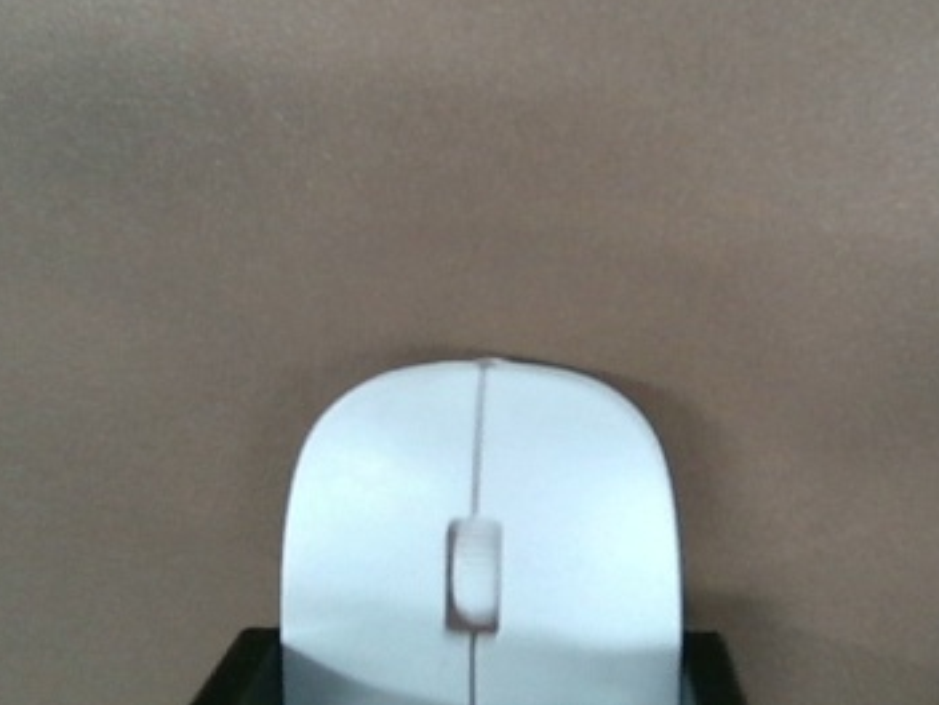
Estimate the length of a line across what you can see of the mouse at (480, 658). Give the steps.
Real size: about 5.5 cm
Edge pixels: (284, 658), (678, 658)
Size in the image = 678 - 284 = 394 px
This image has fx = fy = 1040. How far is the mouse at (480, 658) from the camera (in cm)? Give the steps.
Depth = focal length * real size / size in the image = 1040 * 5.5 / 394 = 14.5 cm
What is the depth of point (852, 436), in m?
0.15
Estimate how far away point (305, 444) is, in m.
0.16
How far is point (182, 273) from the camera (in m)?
0.16
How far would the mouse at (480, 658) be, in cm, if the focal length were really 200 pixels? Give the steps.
Depth = focal length * real size / size in the image = 200 * 5.5 / 394 = 2.8 cm
